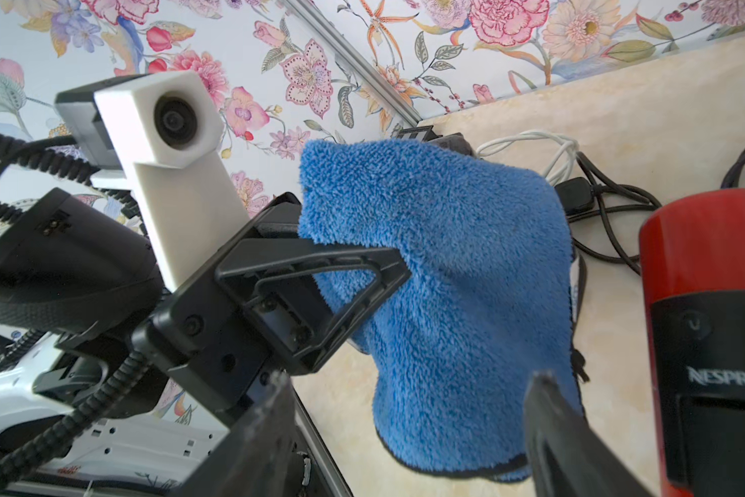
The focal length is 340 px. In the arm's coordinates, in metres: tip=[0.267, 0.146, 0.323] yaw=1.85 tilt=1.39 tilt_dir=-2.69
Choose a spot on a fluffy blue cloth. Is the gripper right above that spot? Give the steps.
Fluffy blue cloth: pixel (450, 272)
Where the gripper would land: (514, 449)
Offset right in the picture ≈ 0.010 m (measured in the arm's xy plane; from this camera angle, the point appears left of the landing spot)
Offset up in the picture ≈ 0.042 m
Picture right, in the arm's axes = (cos(yaw), sin(yaw)) = (cos(1.85), sin(1.85)) = (-0.276, 0.961)
Picture up, in the arm's axes = (-sin(yaw), cos(yaw)) = (-0.961, -0.276)
Move = offset right · picture right + offset up · picture up = 0.010 · (-0.276, 0.961) + 0.042 · (-0.961, -0.276) = (-0.043, -0.002) m
New position = tip + move = (0.267, 0.146) + (-0.043, -0.002) = (0.224, 0.144) m
Length of the move = √((-0.043)² + (-0.002)²) = 0.043 m
Lined up (within 0.02 m)? 0.043 ≥ 0.02, so no
